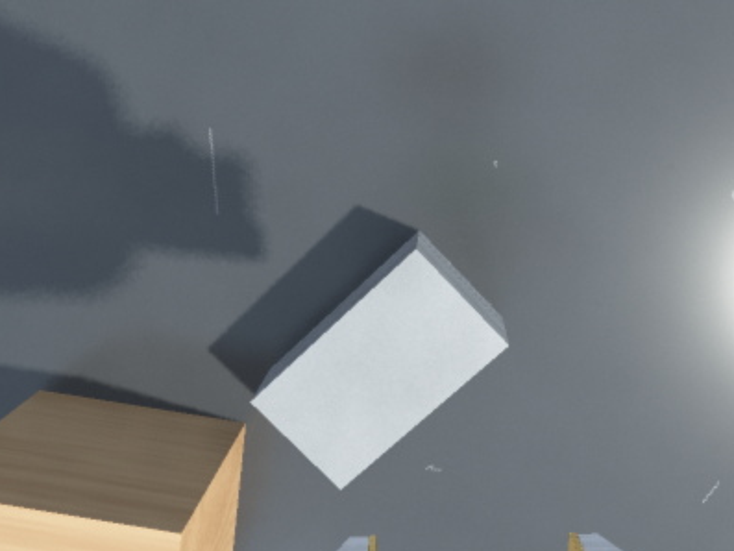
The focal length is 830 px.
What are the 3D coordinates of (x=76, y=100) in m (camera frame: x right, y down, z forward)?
(-0.078, -0.047, 0.227)

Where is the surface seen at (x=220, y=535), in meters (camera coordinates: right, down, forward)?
(-0.041, 0.073, 0.231)

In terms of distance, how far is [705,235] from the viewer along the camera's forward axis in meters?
0.219

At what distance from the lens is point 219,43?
220 mm

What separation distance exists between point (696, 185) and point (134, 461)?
0.162 metres

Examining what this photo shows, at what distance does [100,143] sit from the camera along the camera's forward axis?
0.750ft

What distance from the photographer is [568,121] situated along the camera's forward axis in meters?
0.216

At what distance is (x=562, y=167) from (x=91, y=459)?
143mm

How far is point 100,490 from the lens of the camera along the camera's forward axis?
19.8cm

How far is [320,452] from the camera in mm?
216

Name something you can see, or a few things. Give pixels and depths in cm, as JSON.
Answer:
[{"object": "block", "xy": [381, 361], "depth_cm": 20.9}]

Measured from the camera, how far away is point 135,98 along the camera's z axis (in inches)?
8.86

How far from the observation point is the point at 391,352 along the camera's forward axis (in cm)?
20.8
